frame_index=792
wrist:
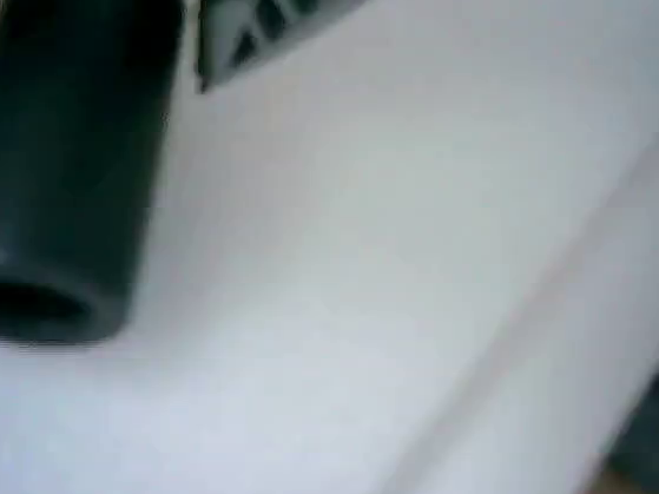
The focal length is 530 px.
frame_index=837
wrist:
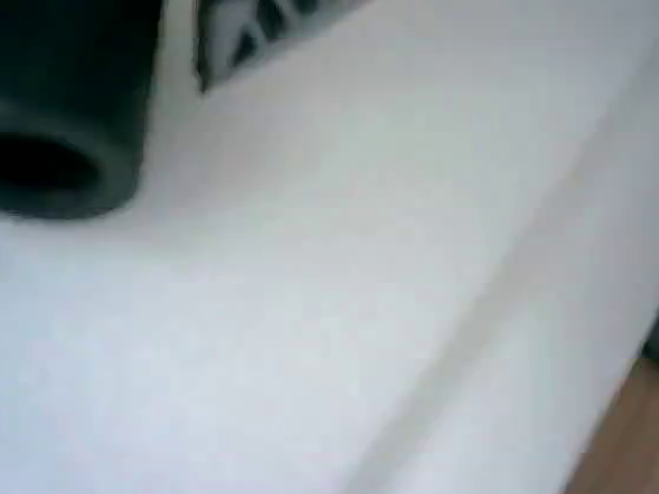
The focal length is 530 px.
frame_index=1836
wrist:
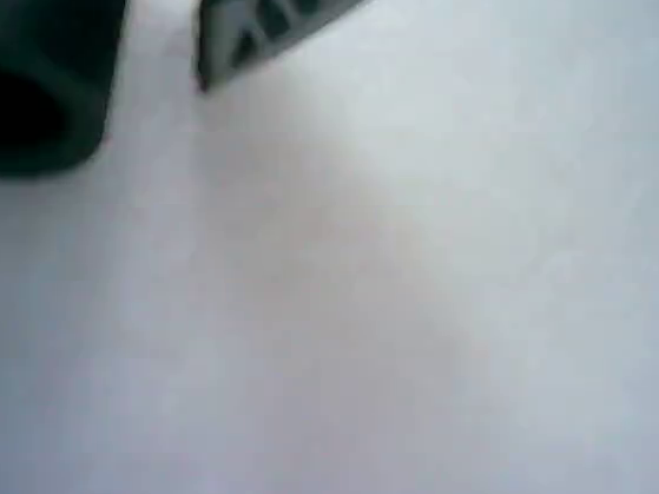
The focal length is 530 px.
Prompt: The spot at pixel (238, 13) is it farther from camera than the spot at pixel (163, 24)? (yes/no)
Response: no

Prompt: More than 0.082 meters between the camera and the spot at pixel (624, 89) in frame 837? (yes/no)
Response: yes

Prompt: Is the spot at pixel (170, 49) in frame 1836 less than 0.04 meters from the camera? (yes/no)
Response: no

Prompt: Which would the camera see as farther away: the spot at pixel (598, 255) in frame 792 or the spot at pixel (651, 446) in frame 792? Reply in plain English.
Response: Seen from the camera, of the spot at pixel (598, 255) in frame 792 and the spot at pixel (651, 446) in frame 792 the further one is the spot at pixel (651, 446) in frame 792.

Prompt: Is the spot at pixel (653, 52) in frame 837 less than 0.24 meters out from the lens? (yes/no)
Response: yes

